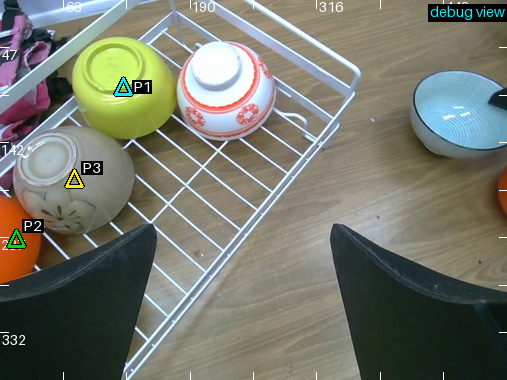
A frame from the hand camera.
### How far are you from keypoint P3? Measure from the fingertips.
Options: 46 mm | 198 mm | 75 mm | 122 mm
198 mm

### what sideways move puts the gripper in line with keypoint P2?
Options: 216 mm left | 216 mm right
216 mm left

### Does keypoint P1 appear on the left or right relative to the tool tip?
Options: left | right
left

